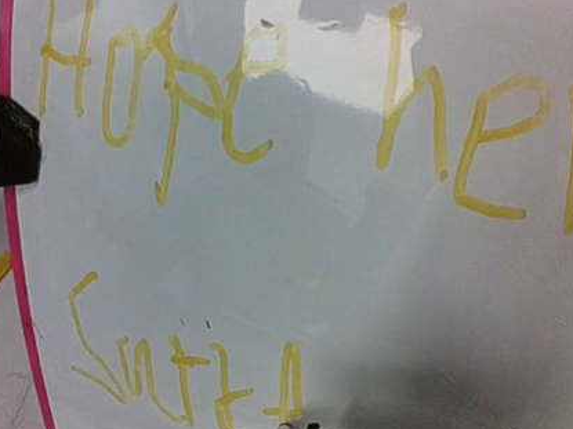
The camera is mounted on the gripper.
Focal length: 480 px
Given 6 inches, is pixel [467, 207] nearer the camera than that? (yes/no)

yes

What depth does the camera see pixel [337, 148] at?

~4.4 inches

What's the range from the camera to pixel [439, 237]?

~4.3 inches

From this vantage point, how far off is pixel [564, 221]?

~3.9 inches

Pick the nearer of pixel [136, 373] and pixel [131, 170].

pixel [131, 170]

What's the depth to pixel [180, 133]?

~4.9 inches

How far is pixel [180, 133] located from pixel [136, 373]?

~3.5 inches

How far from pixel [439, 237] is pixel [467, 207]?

~0.4 inches

